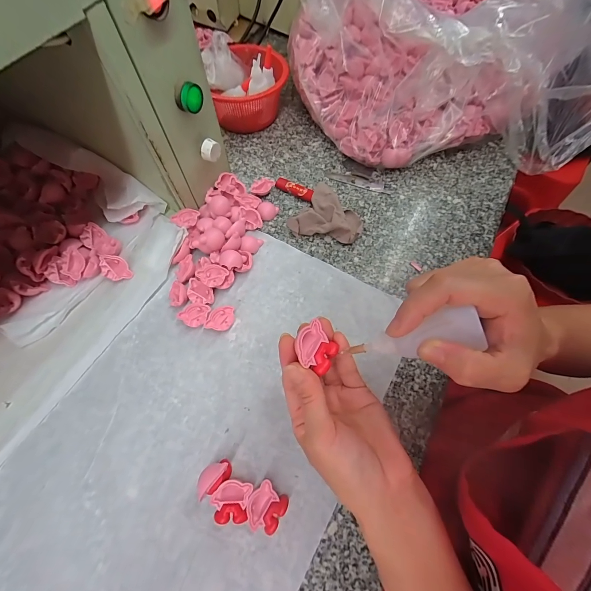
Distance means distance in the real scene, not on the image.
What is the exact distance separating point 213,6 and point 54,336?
2.213 ft

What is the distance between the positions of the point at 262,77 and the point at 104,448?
524mm

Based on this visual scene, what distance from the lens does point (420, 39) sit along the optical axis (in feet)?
1.28

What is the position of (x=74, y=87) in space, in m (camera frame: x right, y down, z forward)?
(-0.221, -0.208, 0.290)

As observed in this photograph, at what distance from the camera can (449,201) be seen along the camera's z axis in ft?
1.43

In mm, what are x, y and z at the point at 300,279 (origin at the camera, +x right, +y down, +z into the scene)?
(6, -21, 378)

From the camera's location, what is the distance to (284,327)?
0.35m

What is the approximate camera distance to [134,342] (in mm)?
341

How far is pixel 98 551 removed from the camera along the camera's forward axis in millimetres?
259

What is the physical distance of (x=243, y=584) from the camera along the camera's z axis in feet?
0.81

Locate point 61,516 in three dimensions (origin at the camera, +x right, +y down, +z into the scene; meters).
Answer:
(-0.216, 0.204, 0.268)

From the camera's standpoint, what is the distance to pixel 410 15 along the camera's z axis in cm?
36.6

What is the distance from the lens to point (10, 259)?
35.6 cm

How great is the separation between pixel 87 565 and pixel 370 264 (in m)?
0.42

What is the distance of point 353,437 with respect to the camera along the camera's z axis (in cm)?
19.7

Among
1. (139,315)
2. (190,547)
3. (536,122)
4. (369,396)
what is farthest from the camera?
(536,122)

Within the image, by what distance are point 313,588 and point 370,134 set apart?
1.776ft

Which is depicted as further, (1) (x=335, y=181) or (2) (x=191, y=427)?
(1) (x=335, y=181)

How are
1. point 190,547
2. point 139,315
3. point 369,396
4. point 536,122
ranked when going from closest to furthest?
point 369,396 < point 190,547 < point 139,315 < point 536,122

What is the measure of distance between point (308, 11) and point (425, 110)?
0.732 ft

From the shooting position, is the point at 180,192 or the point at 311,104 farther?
the point at 311,104

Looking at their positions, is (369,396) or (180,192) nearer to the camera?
(369,396)

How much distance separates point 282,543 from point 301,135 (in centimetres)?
55.0
